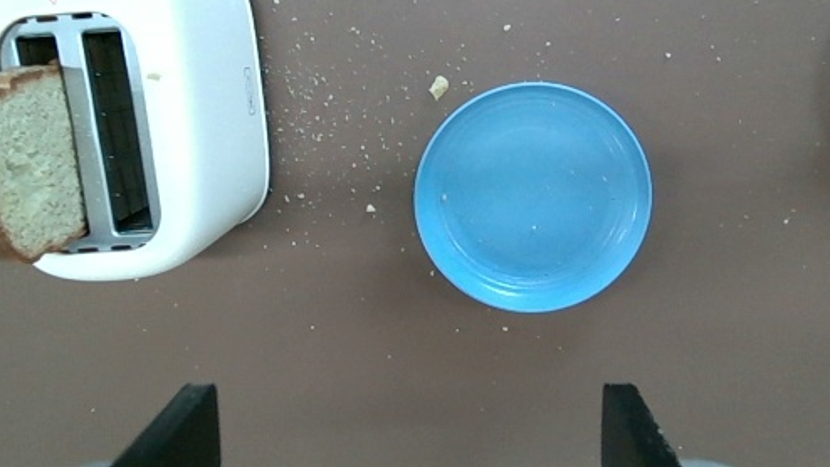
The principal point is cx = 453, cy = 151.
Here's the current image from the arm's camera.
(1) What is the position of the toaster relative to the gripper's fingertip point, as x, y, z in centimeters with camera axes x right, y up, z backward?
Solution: (-17.5, 14.1, -22.2)
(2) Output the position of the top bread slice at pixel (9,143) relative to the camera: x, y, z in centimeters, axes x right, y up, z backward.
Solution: (-24.2, 0.4, -35.1)
